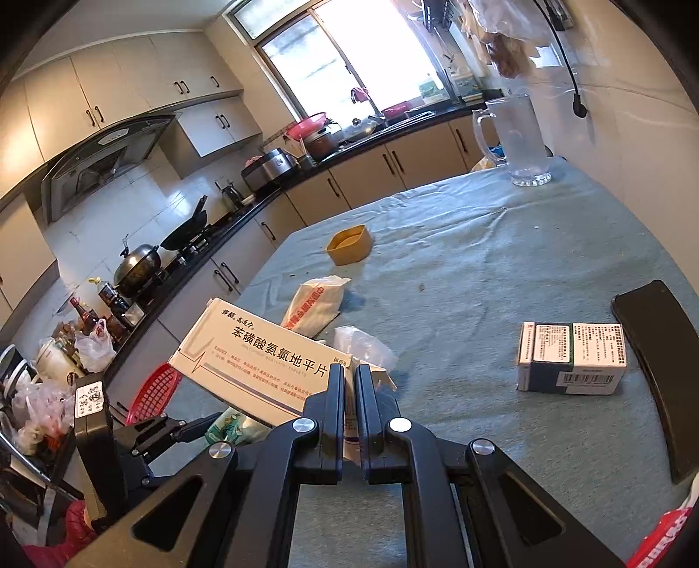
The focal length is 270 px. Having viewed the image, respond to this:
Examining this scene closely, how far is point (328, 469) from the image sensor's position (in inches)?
2.45

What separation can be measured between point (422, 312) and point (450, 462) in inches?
8.00

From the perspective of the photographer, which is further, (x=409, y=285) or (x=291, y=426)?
(x=409, y=285)

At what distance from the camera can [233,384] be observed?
12.4 centimetres

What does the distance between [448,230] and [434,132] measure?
1.129 metres

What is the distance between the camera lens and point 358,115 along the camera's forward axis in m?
1.633

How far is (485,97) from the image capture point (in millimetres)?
1061

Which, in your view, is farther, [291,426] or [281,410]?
[281,410]

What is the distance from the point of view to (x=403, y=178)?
4.412 ft

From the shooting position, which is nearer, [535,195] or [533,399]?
[533,399]

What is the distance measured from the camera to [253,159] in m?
1.527

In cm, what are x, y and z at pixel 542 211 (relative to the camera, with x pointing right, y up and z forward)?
(26.4, 12.0, 26.9)

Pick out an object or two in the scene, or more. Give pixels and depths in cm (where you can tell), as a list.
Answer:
- phone (655, 372)
- medicine box (257, 356): 13.3 cm

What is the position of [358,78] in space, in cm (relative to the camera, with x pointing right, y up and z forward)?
(10.3, 160.2, 142.9)

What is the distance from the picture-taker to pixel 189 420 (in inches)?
11.58

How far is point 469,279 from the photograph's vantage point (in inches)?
10.06

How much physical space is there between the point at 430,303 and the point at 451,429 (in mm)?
136

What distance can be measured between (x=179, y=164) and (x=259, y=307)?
1.654 m
